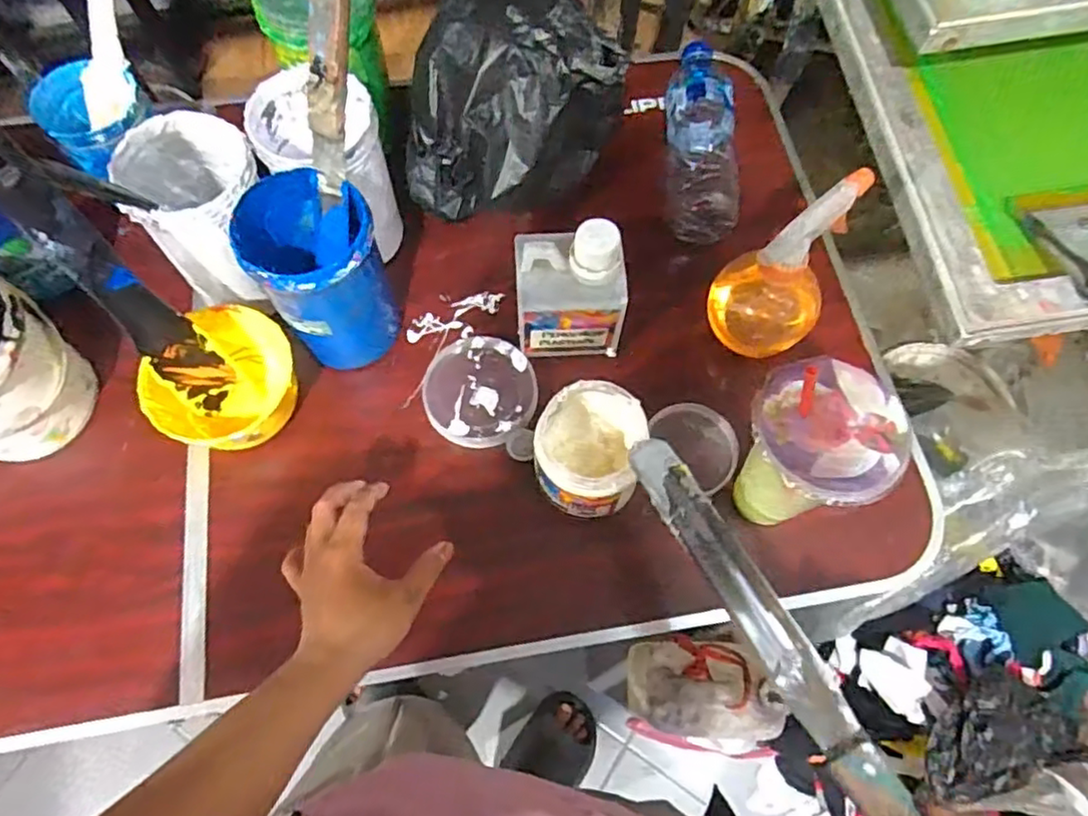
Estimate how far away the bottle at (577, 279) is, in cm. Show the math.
Edges: (592, 218), (591, 355)
Actual span: about 11.2 cm
Span in the image = sqrt((592 - 591)^2 + (355 - 218)^2) = 137 px
Focal length: about 660 px
Distance from the camera = focal length * actual span / span in the image = 660 * 11.2 / 137 = 54.0 cm
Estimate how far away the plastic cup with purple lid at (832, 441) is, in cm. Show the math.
Edges: (748, 452), (912, 452)
Actual span: about 11.6 cm
Span in the image = 912 - 748 = 164 px
Distance from the camera = focal length * actual span / span in the image = 660 * 11.6 / 164 = 46.7 cm
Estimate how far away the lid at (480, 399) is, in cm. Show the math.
Edges: (421, 392), (538, 392)
Actual span: about 10.0 cm
Span in the image = 538 - 421 = 117 px
Distance from the camera = focal length * actual span / span in the image = 660 * 10.0 / 117 = 56.4 cm
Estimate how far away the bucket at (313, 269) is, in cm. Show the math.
Edges: (259, 180), (391, 347)
Actual span: about 17.1 cm
Span in the image = sqrt((391 - 259)^2 + (347 - 180)^2) = 213 px
Distance from the camera = focal length * actual span / span in the image = 660 * 17.1 / 213 = 53.0 cm
